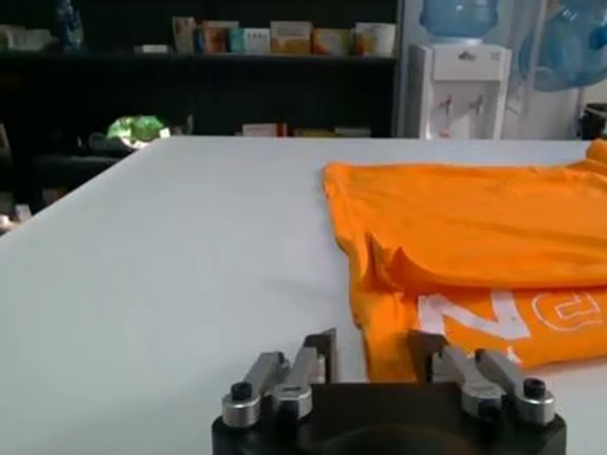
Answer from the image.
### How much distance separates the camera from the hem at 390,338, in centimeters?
approximately 23.7 centimeters

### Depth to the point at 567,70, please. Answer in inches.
approximately 55.2 inches

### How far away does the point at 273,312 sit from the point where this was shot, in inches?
approximately 10.7 inches

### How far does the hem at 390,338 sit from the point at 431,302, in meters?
approximately 0.046 meters

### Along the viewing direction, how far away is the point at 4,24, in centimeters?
approximately 180.8 centimeters

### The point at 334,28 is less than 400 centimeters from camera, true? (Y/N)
Y

